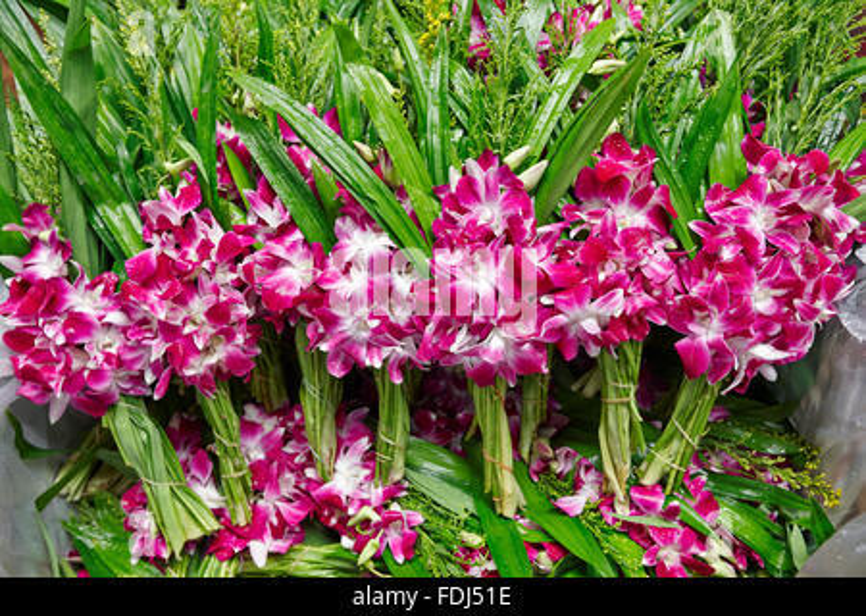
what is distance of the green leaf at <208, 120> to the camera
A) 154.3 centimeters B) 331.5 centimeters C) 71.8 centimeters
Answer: C) 71.8 centimeters
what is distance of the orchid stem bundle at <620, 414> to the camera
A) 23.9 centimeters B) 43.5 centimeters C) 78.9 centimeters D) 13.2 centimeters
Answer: C) 78.9 centimeters
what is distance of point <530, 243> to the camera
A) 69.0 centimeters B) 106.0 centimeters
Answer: A) 69.0 centimeters
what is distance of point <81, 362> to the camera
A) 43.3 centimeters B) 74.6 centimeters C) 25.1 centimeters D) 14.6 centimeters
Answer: B) 74.6 centimeters
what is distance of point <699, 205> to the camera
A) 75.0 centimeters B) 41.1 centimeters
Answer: A) 75.0 centimeters
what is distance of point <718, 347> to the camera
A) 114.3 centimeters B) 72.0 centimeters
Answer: B) 72.0 centimeters
